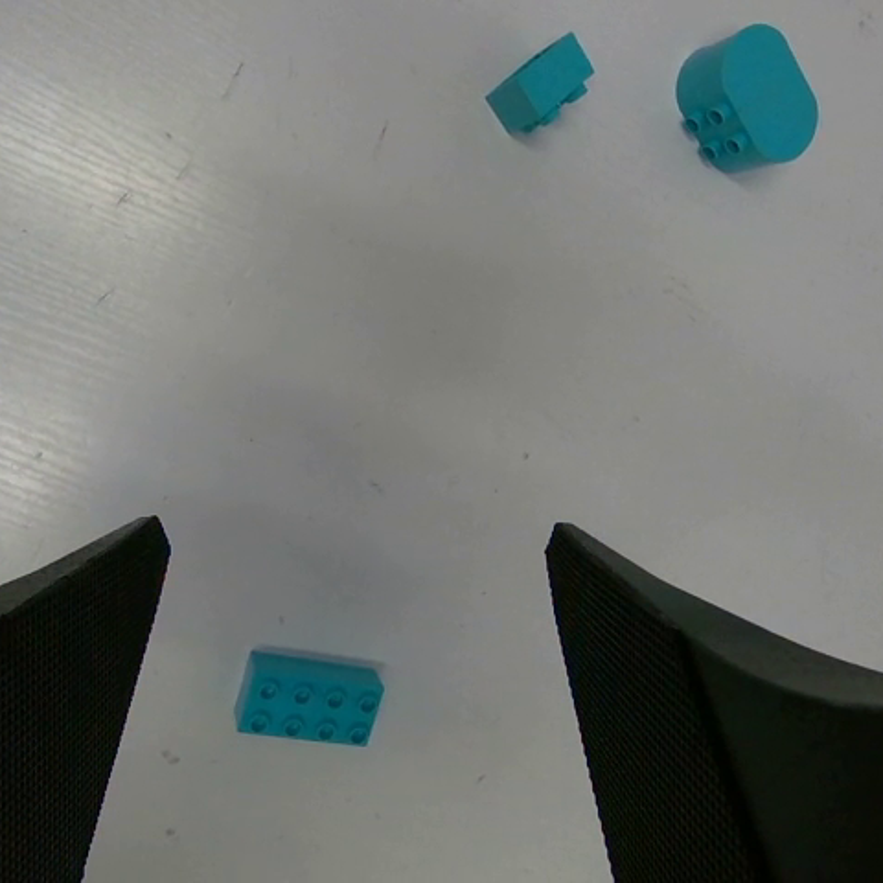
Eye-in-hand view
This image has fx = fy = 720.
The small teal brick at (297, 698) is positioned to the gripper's left.
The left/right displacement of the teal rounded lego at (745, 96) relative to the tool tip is 6 inches right.
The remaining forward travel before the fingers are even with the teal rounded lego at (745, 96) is 9 inches.
